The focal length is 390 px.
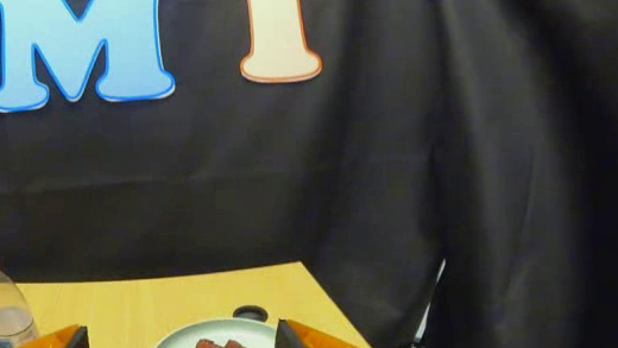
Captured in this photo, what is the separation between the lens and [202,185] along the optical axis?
0.726 meters

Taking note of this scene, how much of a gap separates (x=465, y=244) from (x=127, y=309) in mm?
703

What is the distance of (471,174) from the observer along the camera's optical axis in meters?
0.798

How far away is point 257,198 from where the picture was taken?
0.777 m

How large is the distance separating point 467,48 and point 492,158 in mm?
283

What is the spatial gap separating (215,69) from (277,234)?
0.407m

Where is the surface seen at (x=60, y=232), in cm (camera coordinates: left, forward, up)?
(47.1, 61.8, -13.5)

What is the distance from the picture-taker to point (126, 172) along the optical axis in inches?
25.96

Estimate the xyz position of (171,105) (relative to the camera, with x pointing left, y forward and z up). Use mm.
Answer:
(254, 677, 149)

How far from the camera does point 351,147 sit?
839 millimetres

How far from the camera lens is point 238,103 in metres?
0.733

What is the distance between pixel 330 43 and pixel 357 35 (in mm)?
76

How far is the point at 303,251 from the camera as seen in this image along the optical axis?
33.22 inches

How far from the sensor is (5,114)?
53.3 cm

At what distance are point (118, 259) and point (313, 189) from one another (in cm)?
43.9

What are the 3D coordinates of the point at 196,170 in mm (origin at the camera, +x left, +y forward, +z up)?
(216, 717, 8)

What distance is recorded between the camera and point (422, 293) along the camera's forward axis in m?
0.872

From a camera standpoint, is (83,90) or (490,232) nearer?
(83,90)

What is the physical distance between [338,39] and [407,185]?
388mm

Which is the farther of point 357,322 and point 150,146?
point 357,322
